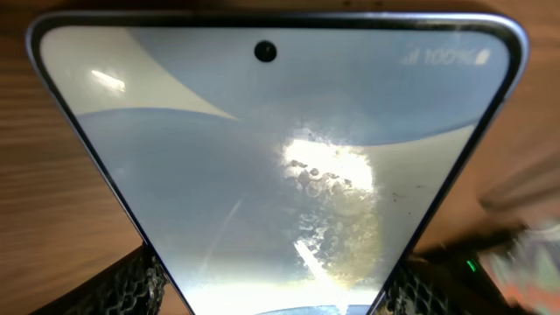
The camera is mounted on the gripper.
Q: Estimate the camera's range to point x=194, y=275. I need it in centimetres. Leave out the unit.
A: 9.3
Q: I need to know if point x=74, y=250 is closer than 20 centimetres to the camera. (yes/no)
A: Yes.
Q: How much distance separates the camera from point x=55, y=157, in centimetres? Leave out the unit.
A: 10.0
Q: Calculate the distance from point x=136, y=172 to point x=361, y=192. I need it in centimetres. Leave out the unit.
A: 5.5
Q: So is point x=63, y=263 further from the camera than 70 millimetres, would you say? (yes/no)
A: Yes.
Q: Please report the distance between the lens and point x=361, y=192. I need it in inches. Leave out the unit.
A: 2.7
